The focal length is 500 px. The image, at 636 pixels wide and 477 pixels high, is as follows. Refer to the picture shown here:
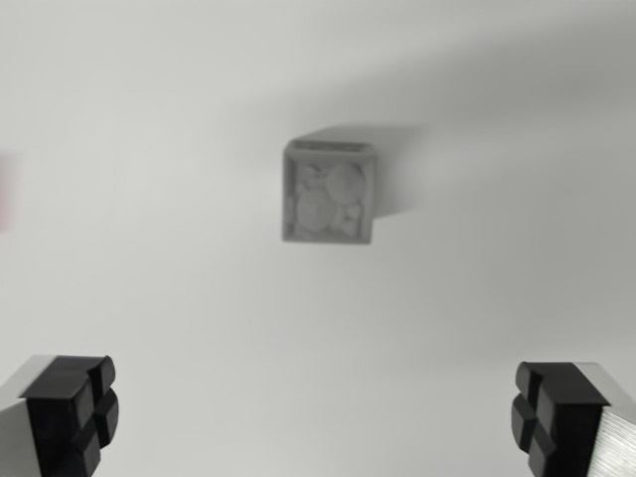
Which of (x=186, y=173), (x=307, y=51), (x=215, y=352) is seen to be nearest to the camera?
(x=307, y=51)

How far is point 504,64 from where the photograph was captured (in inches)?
12.53

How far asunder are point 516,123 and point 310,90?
0.135m

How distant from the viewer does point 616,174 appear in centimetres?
33.7

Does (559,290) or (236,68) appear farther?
(559,290)

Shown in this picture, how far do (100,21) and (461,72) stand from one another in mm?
226

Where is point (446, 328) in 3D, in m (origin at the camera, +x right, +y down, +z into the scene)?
(0.088, 0.065, 0.370)

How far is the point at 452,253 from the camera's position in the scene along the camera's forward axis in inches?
13.92

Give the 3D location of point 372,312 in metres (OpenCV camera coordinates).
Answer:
(0.033, 0.053, 0.367)

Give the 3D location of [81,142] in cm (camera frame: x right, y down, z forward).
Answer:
(-16.1, -6.4, 33.4)

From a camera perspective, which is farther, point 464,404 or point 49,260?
point 464,404

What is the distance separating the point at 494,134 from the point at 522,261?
0.301 feet

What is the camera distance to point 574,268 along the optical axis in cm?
35.6

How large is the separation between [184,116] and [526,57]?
220 mm

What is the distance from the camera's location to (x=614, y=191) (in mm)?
340

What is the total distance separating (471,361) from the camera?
377mm

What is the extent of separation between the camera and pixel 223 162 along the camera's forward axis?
0.337 meters

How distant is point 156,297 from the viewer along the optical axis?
0.365 m

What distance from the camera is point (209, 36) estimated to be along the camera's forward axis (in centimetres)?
31.5

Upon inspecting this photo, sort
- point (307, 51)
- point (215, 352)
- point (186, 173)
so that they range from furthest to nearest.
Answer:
point (215, 352)
point (186, 173)
point (307, 51)

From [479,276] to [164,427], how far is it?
10.50 inches

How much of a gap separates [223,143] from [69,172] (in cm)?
10.6

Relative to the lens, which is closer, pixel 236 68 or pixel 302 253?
pixel 236 68
